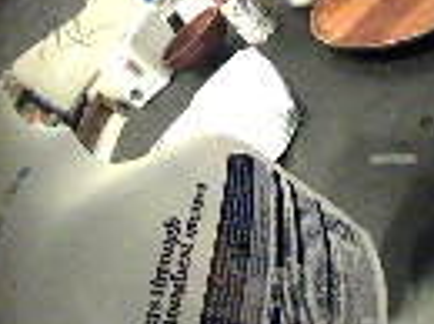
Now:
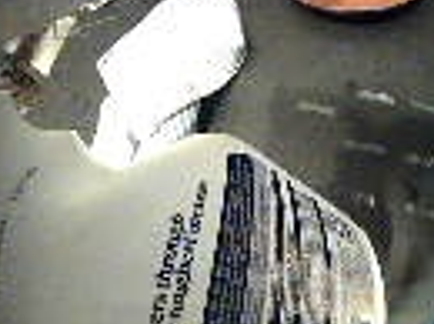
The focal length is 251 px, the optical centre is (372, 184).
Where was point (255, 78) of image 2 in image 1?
[316, 140]
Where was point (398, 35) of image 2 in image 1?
out of view
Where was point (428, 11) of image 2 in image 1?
out of view
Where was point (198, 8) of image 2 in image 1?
[241, 85]
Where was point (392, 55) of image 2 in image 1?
out of view
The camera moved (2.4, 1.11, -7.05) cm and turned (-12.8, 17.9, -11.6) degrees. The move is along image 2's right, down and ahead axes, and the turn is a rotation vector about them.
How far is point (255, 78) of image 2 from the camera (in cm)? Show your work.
Same point in image 1: (316, 140)
Lens distortion: too large to triangulate
Depth by eye ≈ 33.5 cm
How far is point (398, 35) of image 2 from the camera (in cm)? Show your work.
Same point in image 1: out of view, so can't triangulate
Depth by eye ≈ 36.4 cm
